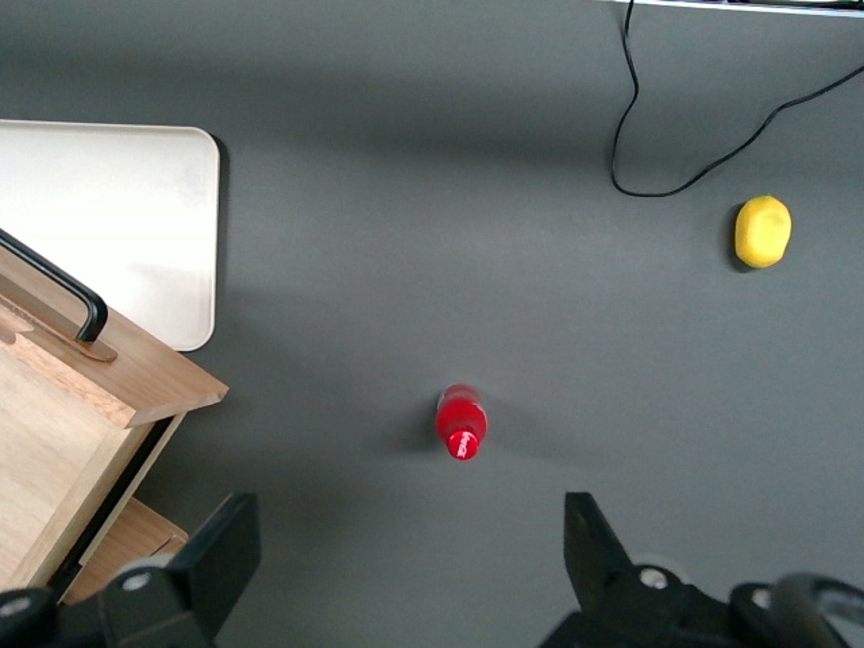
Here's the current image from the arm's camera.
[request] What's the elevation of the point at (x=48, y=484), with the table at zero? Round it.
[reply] Roughly 21 centimeters
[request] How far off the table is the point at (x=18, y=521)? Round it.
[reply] Roughly 21 centimeters
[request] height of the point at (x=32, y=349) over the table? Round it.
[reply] Roughly 30 centimeters
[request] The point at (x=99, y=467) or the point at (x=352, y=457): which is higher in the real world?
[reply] The point at (x=99, y=467)
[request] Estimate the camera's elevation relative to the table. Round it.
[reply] Roughly 63 centimeters
